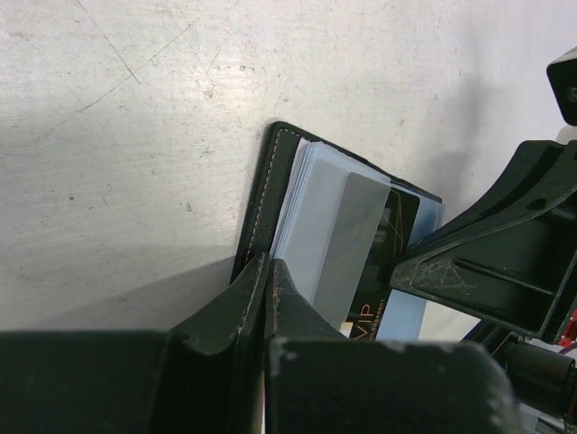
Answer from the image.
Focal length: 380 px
Question: how far away is the card holder at (272, 183) from the camera in this shot
I need it in inches.
Answer: About 5.8 inches.

Question: Distance of the black credit card at (400, 215) from the lens? I need it in inches.
Answer: The black credit card at (400, 215) sits about 7.9 inches away.

Question: Tell me how far it is between the spot at (372, 158) and the spot at (70, 86). I need it in inches.
Answer: Roughly 5.7 inches in a straight line.

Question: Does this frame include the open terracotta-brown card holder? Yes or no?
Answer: No

